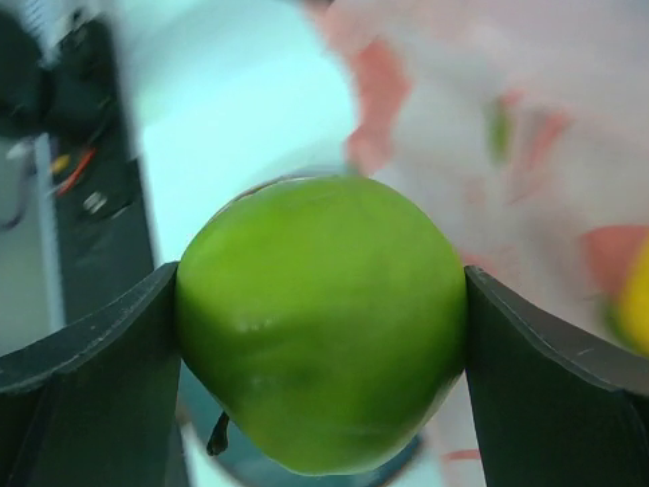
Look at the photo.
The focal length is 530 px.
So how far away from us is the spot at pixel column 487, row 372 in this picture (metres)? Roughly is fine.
0.12 m
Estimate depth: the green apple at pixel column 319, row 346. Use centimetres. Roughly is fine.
12 cm
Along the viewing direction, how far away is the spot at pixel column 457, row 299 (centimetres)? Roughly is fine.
13 cm
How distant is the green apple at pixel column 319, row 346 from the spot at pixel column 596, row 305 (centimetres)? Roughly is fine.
25 cm
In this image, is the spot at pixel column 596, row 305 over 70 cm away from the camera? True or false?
false
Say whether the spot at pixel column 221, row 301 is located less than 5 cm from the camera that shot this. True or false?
false
